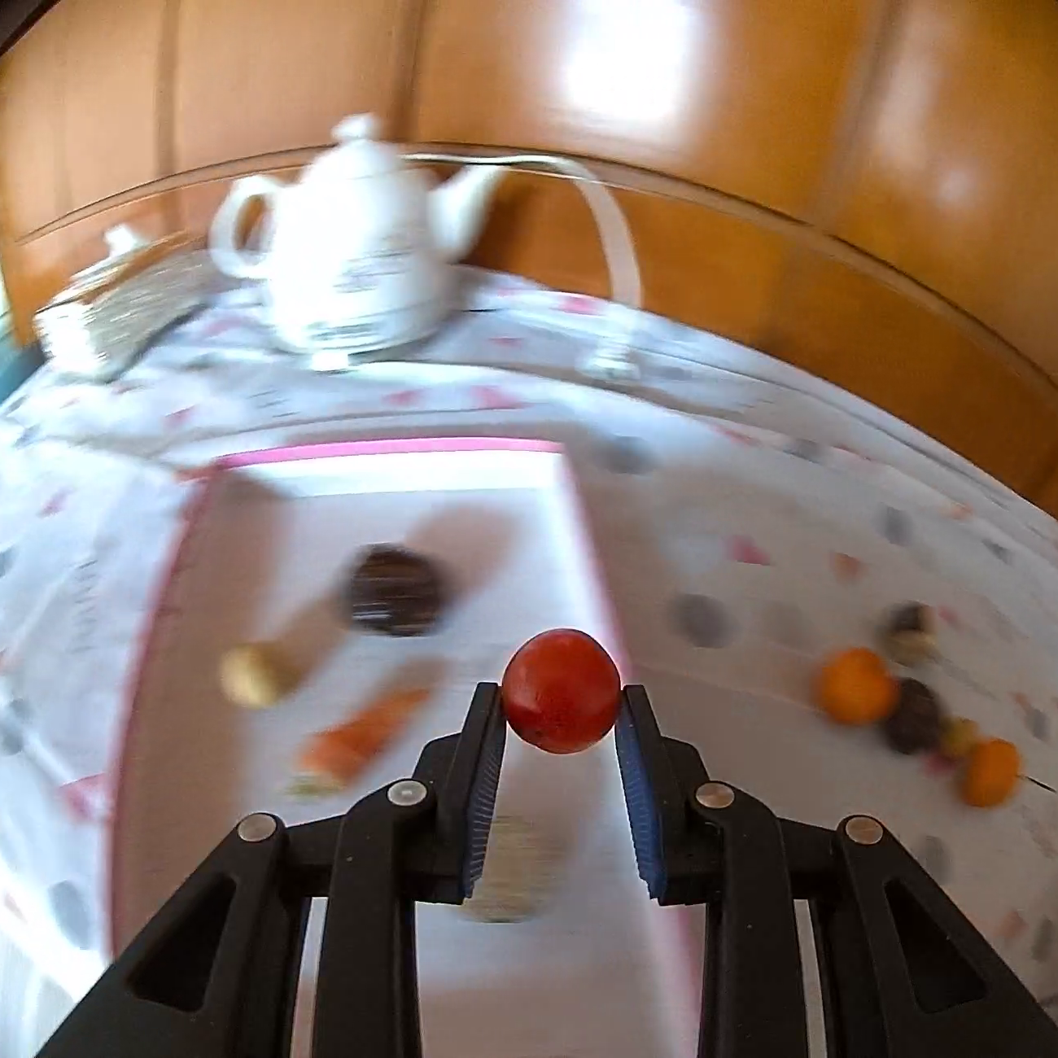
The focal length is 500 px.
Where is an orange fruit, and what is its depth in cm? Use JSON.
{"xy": [854, 685], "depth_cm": 19.4}
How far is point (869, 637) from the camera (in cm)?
25.0
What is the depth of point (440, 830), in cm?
7.0
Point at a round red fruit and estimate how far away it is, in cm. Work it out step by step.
Position in the image: (561, 691)
Endpoints: (518, 649), (605, 736)
Size in pixels = √((605 - 518)² + (736 - 649)²) = 123 px
True size ≈ 2.8 cm
Distance from the camera = focal length · true size / size in pixels = 500 · 2.8 / 123 = 11.4 cm
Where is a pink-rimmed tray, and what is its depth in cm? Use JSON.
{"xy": [528, 543], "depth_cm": 24.1}
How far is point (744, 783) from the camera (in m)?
0.183
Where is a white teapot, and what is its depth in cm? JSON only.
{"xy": [354, 244], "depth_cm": 26.5}
